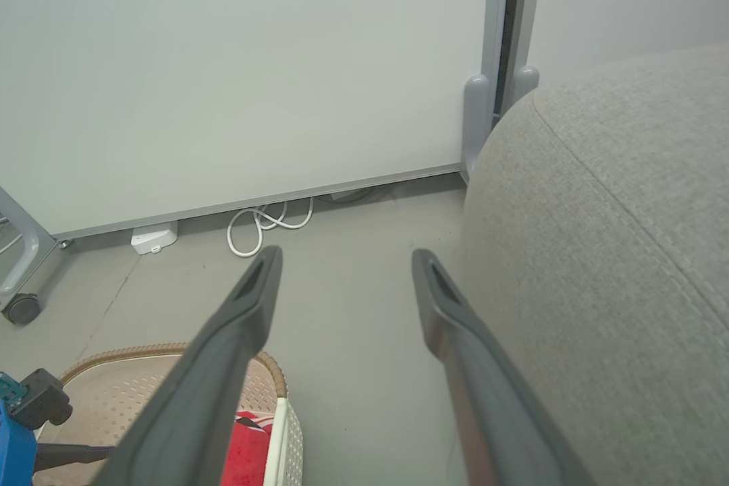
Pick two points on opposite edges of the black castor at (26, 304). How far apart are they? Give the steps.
Physical size ≈ 6.8 cm
Endpoints: (11, 322), (35, 294)
Size in the image = √((35 − 11)² + (322 − 294)²) = 37 px
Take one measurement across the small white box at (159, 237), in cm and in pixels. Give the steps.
Physical size ≈ 10.2 cm
Endpoints: (130, 243), (176, 234)
Size in the image = √((176 − 130)² + (243 − 234)²) = 47 px
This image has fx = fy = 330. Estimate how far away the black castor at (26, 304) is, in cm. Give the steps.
Distance from the camera = focal length × physical size ÷ size in the image = 330 × 6.8 ÷ 37 = 60.6 cm
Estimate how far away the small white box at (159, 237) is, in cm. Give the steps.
Distance from the camera = focal length × physical size ÷ size in the image = 330 × 10.2 ÷ 47 = 71.6 cm
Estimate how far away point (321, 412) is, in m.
0.445
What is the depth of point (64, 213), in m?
0.694
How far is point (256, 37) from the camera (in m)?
0.484
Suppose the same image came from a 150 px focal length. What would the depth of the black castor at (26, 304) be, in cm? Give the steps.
Distance from the camera = focal length × physical size ÷ size in the image = 150 × 6.8 ÷ 37 = 27.6 cm
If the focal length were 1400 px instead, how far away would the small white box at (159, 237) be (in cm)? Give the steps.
Distance from the camera = focal length × physical size ÷ size in the image = 1400 × 10.2 ÷ 47 = 303.8 cm
